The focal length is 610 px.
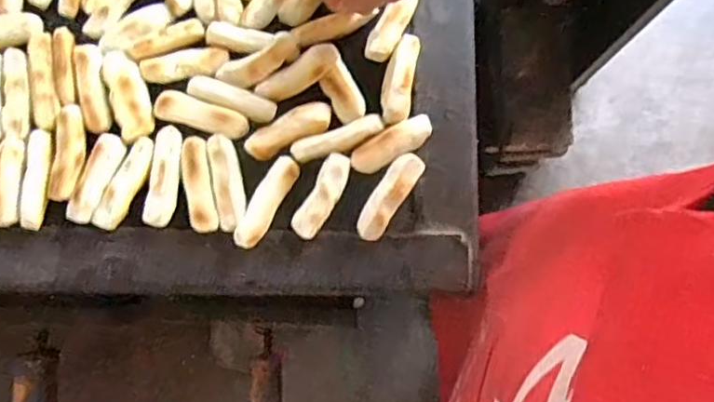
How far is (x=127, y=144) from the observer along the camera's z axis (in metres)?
0.461

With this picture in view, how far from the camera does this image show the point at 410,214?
0.460 m

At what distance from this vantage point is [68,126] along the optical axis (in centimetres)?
45.6

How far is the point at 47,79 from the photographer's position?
0.460m

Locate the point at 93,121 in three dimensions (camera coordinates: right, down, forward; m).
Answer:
(-0.199, -0.060, 0.461)

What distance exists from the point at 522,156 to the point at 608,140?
12.26 inches

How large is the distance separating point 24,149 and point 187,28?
0.495 feet

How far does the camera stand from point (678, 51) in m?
1.304

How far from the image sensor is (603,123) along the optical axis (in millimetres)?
1310

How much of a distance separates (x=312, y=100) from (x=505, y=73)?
683 mm

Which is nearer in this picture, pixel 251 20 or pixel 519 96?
pixel 251 20

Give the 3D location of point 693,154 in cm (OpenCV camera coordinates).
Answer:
(69.2, -9.5, 127.0)

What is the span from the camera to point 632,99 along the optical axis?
1.310 m

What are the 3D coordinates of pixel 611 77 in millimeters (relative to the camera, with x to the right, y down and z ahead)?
(544, -264, 1314)

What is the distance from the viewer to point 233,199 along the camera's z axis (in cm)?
44.5

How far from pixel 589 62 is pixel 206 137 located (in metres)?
0.787

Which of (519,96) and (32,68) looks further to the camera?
(519,96)

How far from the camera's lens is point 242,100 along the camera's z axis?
1.507 ft

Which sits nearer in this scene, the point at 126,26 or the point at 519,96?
the point at 126,26

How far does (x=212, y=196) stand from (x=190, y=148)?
4.0cm

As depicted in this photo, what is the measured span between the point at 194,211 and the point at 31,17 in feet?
0.668
